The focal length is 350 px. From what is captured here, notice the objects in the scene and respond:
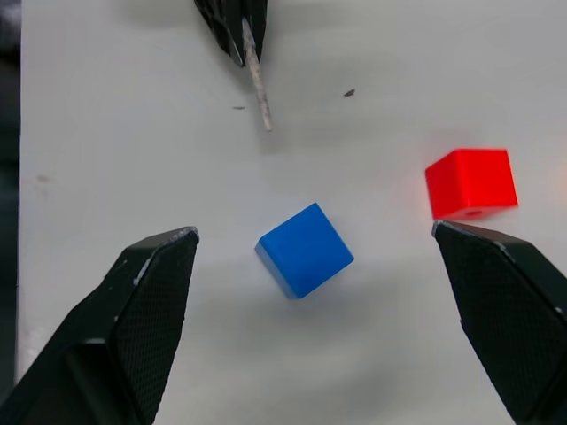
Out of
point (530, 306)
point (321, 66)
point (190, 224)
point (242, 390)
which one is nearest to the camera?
point (530, 306)

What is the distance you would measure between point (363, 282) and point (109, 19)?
19.0cm

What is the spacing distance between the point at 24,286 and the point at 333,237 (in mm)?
131

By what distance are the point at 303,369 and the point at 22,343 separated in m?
0.114

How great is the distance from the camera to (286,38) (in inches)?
7.80

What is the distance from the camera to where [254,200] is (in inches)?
6.69

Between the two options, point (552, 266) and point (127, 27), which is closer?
point (552, 266)

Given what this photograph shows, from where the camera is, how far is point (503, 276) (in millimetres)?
70

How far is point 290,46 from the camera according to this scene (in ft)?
0.647

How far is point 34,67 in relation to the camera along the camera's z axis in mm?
173

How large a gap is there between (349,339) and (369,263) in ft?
0.116

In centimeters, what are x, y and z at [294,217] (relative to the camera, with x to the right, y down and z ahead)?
(0.4, 0.3, 14.7)

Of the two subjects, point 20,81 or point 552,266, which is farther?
point 20,81

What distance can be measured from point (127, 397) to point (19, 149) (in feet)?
0.497

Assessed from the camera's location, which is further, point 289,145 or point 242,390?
point 289,145

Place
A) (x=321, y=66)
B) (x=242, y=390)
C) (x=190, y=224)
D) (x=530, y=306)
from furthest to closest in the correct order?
(x=321, y=66), (x=190, y=224), (x=242, y=390), (x=530, y=306)

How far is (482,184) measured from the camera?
0.527ft

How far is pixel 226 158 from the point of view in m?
0.174

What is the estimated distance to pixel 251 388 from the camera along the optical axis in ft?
0.438

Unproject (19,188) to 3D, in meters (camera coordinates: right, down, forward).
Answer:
(-0.119, -0.010, 0.155)

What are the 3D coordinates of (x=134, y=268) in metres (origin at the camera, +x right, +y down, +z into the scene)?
(-0.029, 0.012, 0.068)

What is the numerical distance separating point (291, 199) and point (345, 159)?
1.48 inches

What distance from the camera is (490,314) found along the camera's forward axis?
0.246 ft
